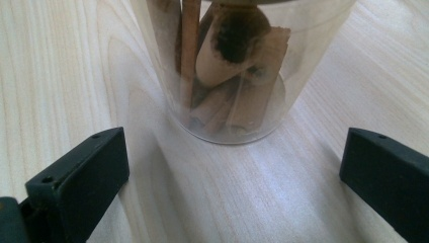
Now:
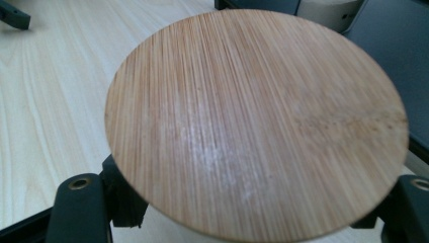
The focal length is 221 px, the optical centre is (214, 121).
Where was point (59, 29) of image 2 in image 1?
out of view
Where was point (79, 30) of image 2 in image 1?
out of view
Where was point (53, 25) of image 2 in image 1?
out of view
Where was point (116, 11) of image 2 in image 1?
out of view
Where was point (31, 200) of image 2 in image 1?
[102, 10]
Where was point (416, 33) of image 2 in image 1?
out of view
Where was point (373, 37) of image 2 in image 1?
out of view
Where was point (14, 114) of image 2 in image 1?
out of view
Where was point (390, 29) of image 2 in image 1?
out of view
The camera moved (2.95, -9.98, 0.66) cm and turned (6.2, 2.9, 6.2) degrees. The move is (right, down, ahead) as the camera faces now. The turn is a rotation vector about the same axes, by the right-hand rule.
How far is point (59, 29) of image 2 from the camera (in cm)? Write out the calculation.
Same point in image 1: out of view, so can't triangulate
Depth ≈ 24.9 cm
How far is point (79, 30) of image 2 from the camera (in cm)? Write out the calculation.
Same point in image 1: out of view, so can't triangulate
Depth ≈ 24.7 cm
